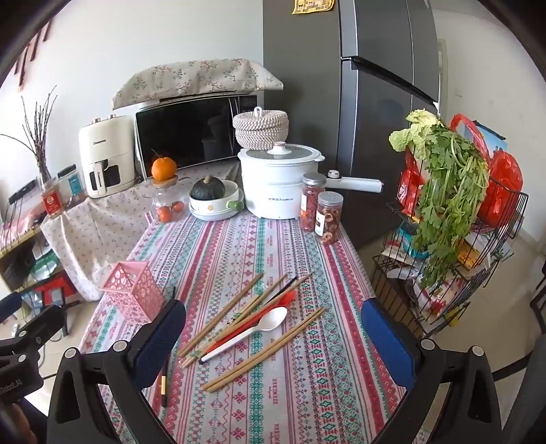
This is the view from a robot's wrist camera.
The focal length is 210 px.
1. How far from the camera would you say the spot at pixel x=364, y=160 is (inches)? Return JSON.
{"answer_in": 25.8}
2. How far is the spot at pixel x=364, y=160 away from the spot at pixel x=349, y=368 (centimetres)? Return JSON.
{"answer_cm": 65.1}
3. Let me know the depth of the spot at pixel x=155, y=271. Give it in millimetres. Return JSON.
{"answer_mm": 428}
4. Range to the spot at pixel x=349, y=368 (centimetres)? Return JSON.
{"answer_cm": 25.2}
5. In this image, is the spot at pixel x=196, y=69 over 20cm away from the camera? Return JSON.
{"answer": true}
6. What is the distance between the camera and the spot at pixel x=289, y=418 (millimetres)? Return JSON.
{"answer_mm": 196}
